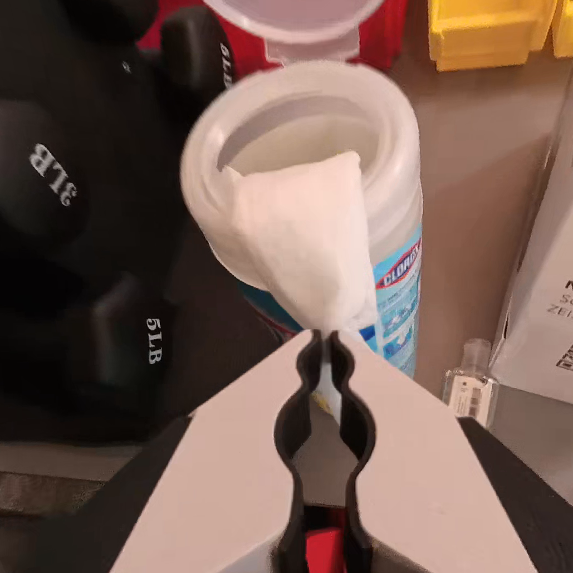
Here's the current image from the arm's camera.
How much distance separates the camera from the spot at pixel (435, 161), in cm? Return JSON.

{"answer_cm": 41.7}

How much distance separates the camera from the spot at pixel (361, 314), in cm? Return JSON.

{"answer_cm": 14.6}

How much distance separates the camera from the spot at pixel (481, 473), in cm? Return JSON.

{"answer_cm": 7.4}

